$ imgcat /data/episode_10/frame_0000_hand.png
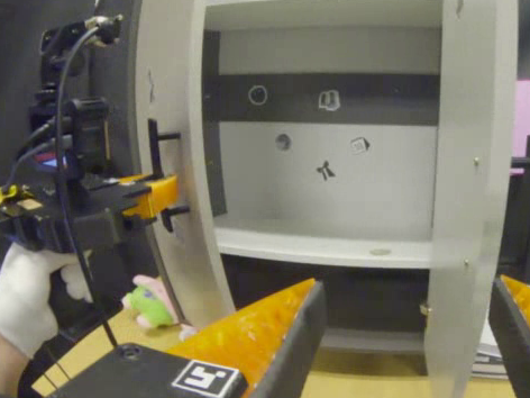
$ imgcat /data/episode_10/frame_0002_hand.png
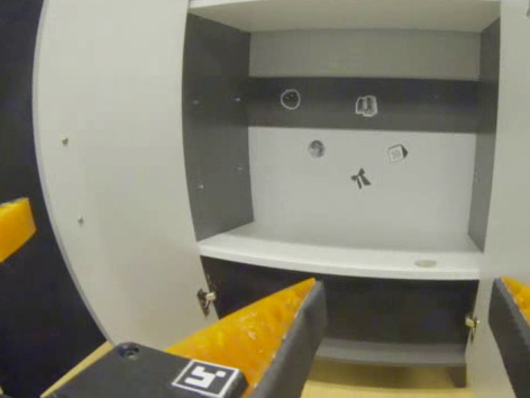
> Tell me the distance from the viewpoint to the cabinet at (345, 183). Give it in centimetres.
Maybe 83.2 cm.
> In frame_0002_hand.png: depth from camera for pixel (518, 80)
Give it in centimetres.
It's roughly 29.4 cm from the lens.
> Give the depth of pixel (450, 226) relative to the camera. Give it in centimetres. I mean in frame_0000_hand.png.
About 35.3 cm from the camera.
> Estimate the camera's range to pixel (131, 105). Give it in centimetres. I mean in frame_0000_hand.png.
The camera is 55.9 cm from pixel (131, 105).
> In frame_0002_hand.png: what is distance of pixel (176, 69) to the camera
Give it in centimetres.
It's roughly 52.5 cm from the lens.
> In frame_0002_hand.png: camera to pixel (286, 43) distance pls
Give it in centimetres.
76.1 cm, roughly.
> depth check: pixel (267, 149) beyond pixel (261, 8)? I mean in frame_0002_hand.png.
Yes.
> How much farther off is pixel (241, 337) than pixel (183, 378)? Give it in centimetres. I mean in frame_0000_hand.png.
3.3 cm, approximately.
